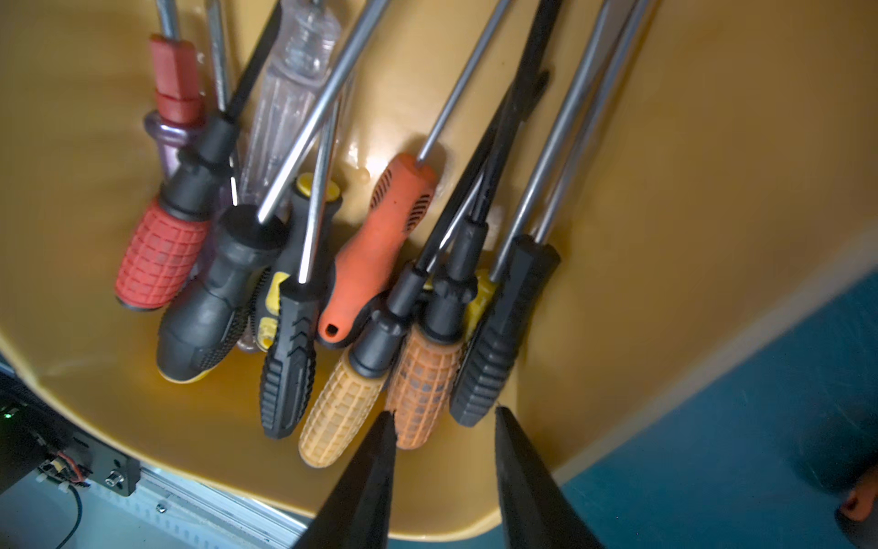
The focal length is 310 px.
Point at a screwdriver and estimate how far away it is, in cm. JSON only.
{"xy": [404, 191], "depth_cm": 10.2}
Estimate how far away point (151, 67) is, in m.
0.107
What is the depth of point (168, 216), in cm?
10.3
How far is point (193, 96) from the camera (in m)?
0.104
